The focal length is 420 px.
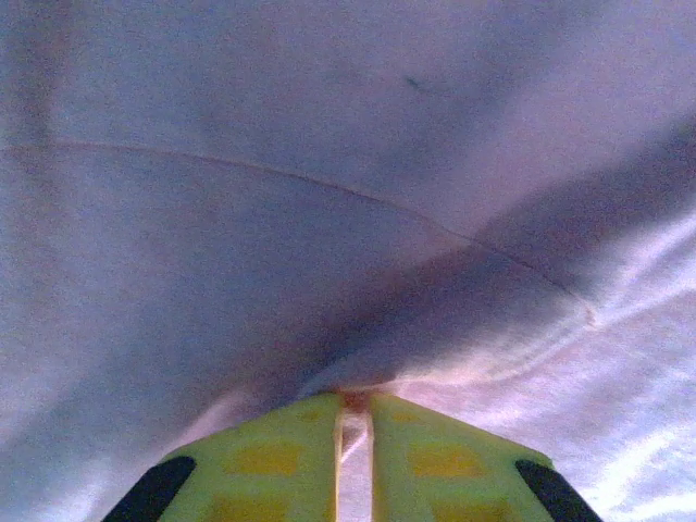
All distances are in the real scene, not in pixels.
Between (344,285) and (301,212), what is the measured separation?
0.020m

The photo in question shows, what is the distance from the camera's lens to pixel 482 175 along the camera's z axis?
0.315 feet

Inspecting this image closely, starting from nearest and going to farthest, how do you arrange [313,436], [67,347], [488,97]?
[313,436], [488,97], [67,347]

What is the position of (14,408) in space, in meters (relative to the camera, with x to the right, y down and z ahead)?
(-0.095, 0.042, 0.119)

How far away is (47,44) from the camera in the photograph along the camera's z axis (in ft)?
0.301

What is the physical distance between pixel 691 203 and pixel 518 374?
0.055m

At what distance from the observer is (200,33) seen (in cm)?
8.8

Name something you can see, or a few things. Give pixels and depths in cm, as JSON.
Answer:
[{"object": "cloth", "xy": [327, 163], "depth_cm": 9.7}]

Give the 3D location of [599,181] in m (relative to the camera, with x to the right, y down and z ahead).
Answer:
(0.056, -0.018, 0.094)

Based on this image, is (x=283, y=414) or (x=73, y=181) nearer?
(x=283, y=414)

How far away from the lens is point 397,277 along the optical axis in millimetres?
101

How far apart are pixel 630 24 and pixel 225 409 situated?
0.429 feet

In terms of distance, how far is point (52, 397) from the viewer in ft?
0.386

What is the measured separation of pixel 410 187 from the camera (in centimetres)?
9.7

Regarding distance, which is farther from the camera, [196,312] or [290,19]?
[196,312]

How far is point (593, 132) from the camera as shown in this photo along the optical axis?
0.303 feet

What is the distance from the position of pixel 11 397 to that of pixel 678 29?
0.614 feet

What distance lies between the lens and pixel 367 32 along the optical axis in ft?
0.290
